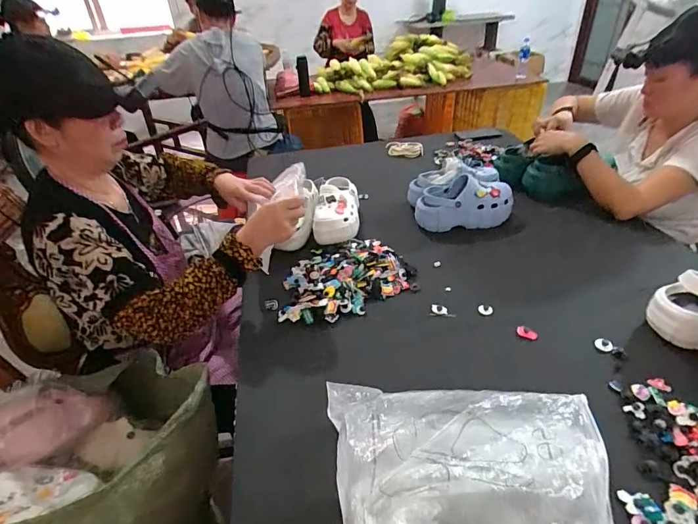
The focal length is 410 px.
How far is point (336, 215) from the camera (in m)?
1.019
